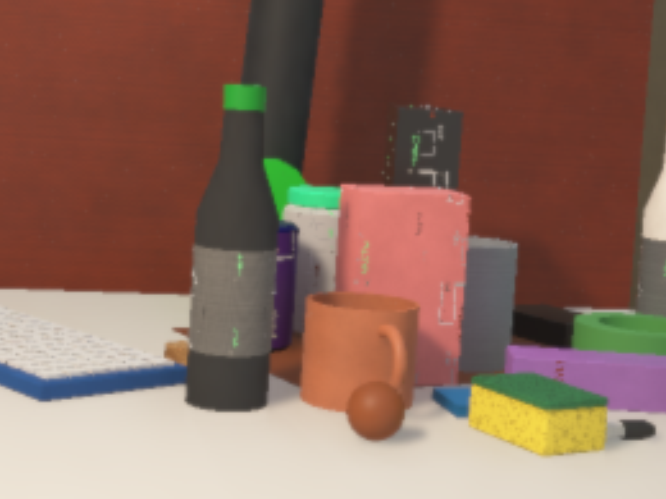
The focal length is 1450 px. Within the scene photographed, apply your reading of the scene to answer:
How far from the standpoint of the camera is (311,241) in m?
1.314

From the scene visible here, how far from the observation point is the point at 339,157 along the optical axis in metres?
1.679

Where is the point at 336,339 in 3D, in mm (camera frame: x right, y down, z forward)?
(3, 64, 1049)

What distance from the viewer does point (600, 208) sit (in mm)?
1746

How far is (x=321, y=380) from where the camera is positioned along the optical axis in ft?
3.473

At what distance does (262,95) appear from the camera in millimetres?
1028

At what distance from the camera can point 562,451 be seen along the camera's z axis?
38.19 inches

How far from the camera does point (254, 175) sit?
102.7 centimetres

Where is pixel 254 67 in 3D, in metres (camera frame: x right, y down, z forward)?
(-0.076, -0.177, 1.402)

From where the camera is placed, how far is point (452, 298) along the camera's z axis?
1.157m

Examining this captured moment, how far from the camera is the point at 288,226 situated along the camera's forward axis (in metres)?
1.247
